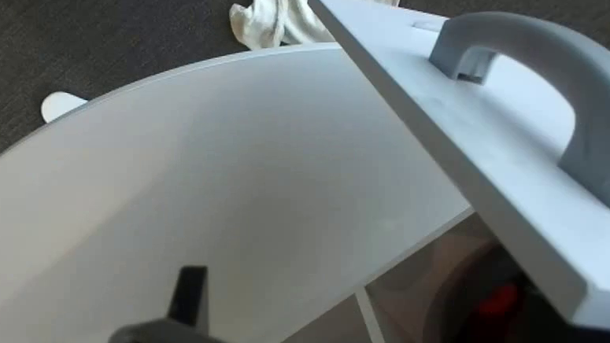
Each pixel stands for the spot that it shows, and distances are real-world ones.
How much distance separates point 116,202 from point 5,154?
0.303ft

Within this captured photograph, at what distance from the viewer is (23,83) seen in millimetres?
1095

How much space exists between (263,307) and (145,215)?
0.14 meters

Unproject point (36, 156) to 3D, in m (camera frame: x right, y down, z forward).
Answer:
(-0.209, -0.012, 0.437)

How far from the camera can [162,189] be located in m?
0.47

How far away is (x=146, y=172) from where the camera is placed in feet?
1.50

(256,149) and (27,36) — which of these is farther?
(27,36)

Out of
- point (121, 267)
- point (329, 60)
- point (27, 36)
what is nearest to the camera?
point (329, 60)

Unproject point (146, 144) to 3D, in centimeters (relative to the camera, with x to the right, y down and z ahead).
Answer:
(-12.4, -2.1, 44.7)

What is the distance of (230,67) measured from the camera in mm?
430

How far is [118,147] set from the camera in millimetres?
444

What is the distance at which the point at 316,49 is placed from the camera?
435mm

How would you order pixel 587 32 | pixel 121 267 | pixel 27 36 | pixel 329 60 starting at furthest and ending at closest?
pixel 587 32
pixel 27 36
pixel 121 267
pixel 329 60

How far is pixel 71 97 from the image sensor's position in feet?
3.64

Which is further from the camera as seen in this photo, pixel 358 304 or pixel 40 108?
pixel 40 108

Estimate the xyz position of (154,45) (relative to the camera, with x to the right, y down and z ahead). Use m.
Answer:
(-0.287, -0.240, 1.098)

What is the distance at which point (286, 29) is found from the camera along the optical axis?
1097 mm

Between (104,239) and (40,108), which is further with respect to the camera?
(40,108)

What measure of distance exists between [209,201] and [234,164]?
39mm

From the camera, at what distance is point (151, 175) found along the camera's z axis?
0.46 m

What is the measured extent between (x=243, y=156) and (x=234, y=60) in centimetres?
7.8

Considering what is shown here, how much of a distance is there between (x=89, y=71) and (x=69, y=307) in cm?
70.5

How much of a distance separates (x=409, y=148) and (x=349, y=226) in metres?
0.09
